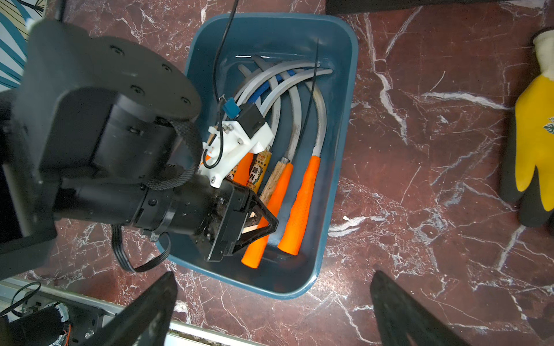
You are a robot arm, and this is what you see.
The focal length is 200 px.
Would a 0.3 m advance of the TCP along its approach vector fall short of the orange handle at 291,242? Write 1 for yes and 0 for no. 0
Say the depth of the blue tray at 280,36. Give it in meters. Reply in plain English. Measured from the camera, the blue tray at 280,36 is 0.311 m away.
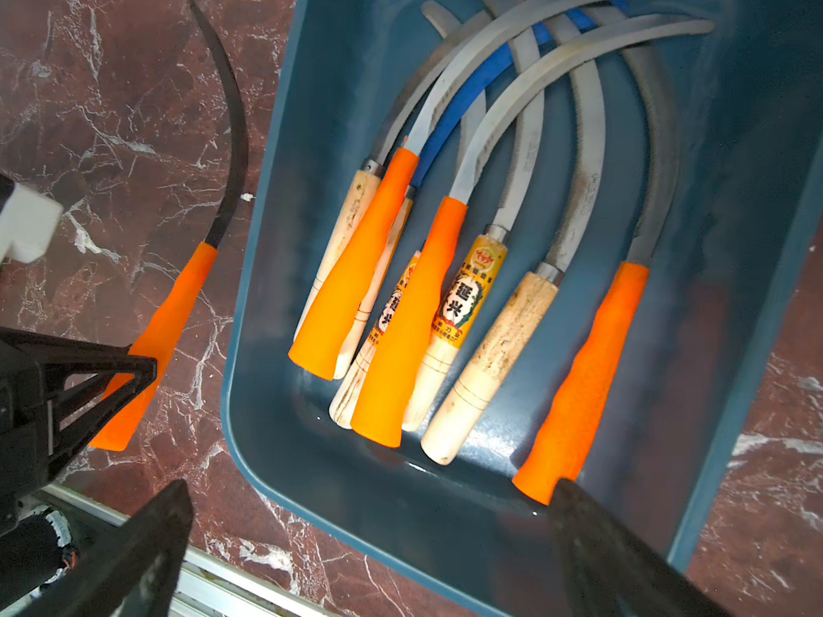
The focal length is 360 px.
Would a 0.07 m advance of the TCP along its approach vector fall short of the blue tray at 767,79? Write 1 for yes and 0 for no. 1
Say the depth of the orange handle at 565,436. Give it in meters. Reply in plain English. Measured from the camera, the orange handle at 565,436 is 0.215 m away.
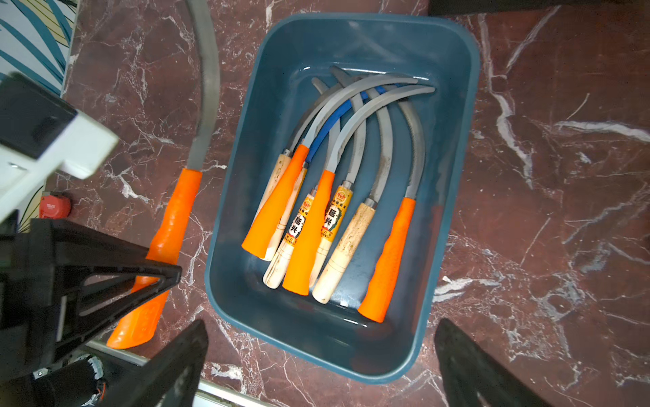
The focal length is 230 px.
Would a 0.4 m advance of the TCP along its approach vector fall short of the blue tray at 423,47? Write 1 for yes and 0 for no. 0
Say the depth of the orange handle at 373,308. Give it in meters. Reply in plain English. Measured from the camera, the orange handle at 373,308 is 0.275 m away.
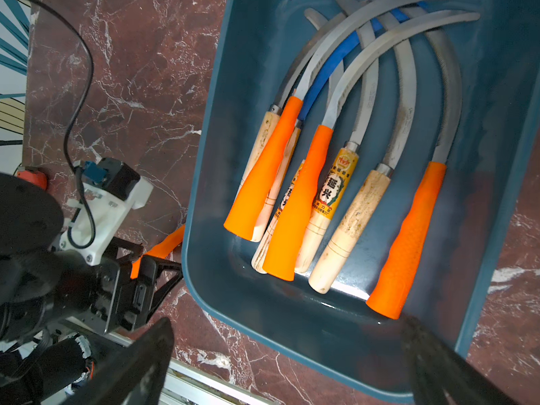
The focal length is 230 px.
Would a 0.047 m advance of the TCP along its approach vector fall short of the orange handle at 387,299? Write 1 for yes and 0 for no. 1
Say the depth of the blue tray at 326,330. Give it in meters. Reply in plain English. Measured from the camera, the blue tray at 326,330 is 0.226 m away.
